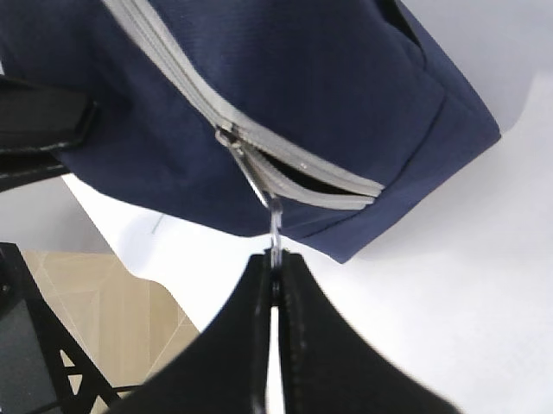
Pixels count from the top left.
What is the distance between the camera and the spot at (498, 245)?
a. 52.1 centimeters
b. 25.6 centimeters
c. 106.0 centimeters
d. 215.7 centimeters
b.
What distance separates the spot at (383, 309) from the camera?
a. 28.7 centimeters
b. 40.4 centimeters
a.
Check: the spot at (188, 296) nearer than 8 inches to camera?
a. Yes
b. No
b.
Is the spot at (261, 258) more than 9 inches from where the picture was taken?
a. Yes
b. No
b.
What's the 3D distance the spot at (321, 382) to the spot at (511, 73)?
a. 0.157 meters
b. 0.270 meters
b.
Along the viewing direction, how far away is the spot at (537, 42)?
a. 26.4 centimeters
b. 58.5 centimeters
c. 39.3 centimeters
a.
